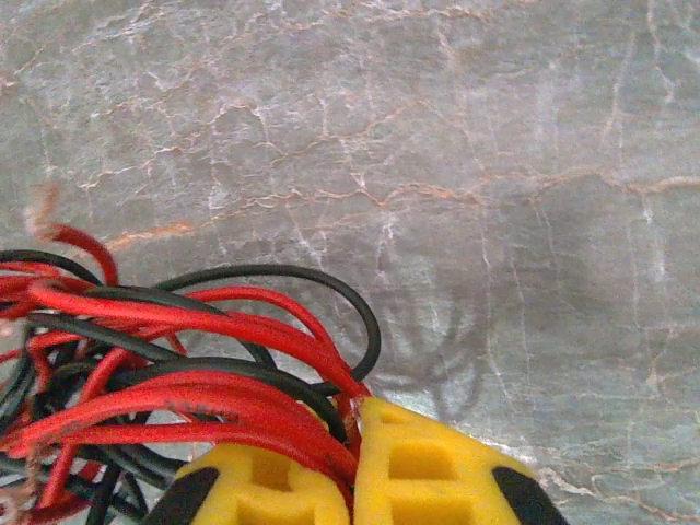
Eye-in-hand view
Q1. In terms of distance from the camera, does pixel (296,209) exceed pixel (513,230)? True or false?
A1. true

Q2. Give me the depth of pixel (115,143). Tell me briefly.
A2. 0.183 m from the camera.

Q3. How far does the camera sit from pixel (514,196)? Tell me briefly.
A3. Around 0.126 m.

Q4. How far does pixel (202,351) sit from pixel (614,353)? Answer in a sentence.
A4. I get 0.146 m.

Q5. At what distance from the camera does pixel (202,351) appear? Tell me briefly.
A5. 0.174 m.

Q6. depth of pixel (614,353)
Tell me briefly.
A6. Approximately 0.119 m.

Q7. Looking at this photo, what's the depth of pixel (562,313)? Answer in a sentence.
A7. I'd estimate 0.123 m.

